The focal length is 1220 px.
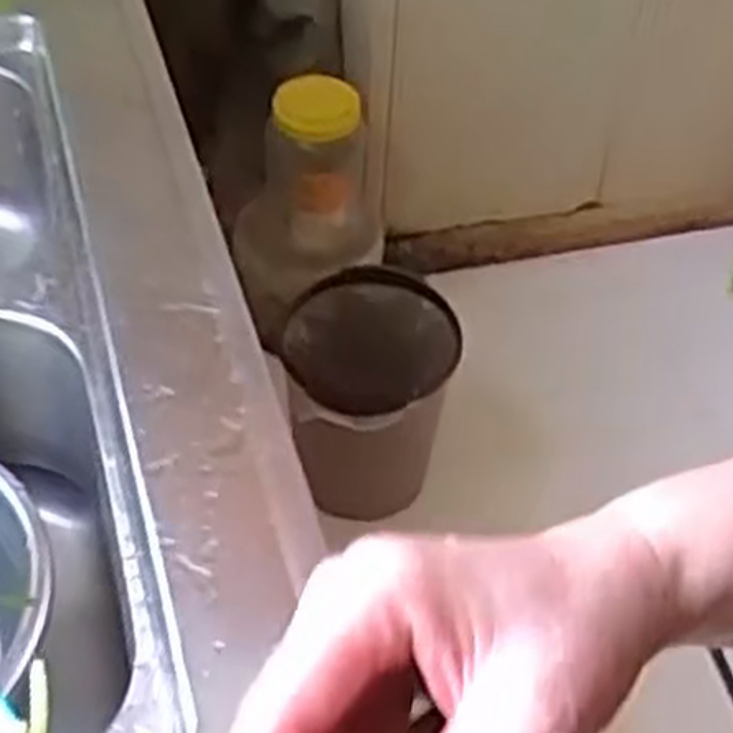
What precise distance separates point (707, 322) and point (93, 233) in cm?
128.6

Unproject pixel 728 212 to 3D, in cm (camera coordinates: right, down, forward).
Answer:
(58.2, -24.7, 201.1)

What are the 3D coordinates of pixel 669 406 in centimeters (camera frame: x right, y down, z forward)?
(46.6, 6.3, 190.6)

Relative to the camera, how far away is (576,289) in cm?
185.7

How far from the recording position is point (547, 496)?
1872mm

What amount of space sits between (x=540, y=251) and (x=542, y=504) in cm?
38.0

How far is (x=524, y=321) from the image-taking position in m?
1.859

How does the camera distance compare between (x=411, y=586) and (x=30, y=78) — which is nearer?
(x=411, y=586)

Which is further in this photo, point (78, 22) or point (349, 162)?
point (349, 162)

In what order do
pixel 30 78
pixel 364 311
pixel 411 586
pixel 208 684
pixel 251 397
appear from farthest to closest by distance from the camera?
pixel 364 311 > pixel 30 78 > pixel 251 397 > pixel 208 684 > pixel 411 586

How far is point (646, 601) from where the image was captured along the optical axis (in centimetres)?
31.2

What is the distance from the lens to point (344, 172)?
155.1 cm

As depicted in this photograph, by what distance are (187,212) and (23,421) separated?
7.48 inches

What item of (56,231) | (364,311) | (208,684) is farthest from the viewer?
(364,311)

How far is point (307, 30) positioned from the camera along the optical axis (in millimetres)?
1636

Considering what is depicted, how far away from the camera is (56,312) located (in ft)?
2.599

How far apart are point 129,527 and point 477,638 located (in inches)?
16.56

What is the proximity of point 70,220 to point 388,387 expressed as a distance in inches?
25.43

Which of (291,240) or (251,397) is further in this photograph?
(291,240)

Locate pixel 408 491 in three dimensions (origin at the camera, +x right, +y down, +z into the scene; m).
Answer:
(0.052, 0.153, 1.498)

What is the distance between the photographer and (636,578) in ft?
1.033

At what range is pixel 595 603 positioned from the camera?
305mm

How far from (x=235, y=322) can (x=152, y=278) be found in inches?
2.51
